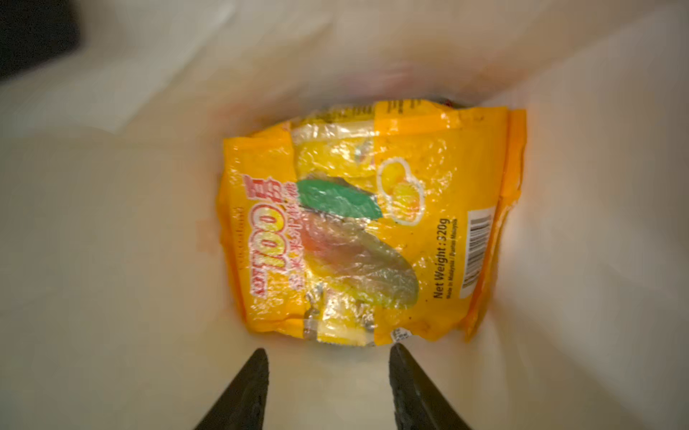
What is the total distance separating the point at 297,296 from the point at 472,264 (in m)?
0.119

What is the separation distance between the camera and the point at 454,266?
0.146 metres

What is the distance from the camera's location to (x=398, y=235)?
0.488ft

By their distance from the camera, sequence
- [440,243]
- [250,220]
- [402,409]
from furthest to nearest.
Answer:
[250,220] → [440,243] → [402,409]

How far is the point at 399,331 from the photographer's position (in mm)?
159

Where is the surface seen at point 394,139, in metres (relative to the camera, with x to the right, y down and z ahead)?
(0.036, -0.042, 0.138)

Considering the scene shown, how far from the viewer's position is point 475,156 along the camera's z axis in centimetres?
13.3

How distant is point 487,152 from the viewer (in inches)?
5.24

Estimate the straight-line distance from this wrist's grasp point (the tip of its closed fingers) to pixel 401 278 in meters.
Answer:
0.076

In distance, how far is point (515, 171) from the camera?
0.140 meters

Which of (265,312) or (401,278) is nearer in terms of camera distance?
(401,278)

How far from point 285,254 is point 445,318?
0.378ft

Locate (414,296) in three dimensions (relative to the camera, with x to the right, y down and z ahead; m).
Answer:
(0.053, 0.047, 0.153)

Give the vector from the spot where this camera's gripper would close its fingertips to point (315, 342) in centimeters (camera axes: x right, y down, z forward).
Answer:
(-1.1, 4.0, 9.1)

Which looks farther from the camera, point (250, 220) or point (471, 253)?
point (250, 220)

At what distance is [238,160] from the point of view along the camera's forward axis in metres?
0.169

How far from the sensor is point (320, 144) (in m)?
0.151

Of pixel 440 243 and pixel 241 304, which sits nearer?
pixel 440 243

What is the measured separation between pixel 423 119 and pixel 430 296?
0.100 meters

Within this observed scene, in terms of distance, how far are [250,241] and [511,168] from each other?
17.5cm

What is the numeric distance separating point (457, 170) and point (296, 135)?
0.098 m

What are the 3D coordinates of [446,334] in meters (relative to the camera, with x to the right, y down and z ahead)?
(0.082, 0.077, 0.170)

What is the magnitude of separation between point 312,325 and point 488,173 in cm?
14.7

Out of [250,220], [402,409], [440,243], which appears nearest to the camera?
[402,409]

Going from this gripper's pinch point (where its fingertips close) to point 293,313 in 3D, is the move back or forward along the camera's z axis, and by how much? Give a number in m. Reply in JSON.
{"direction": "forward", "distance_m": 0.086}

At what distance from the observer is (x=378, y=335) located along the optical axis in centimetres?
16.0

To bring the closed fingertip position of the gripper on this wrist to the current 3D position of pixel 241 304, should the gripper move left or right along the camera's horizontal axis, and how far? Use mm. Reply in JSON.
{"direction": "left", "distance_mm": 70}
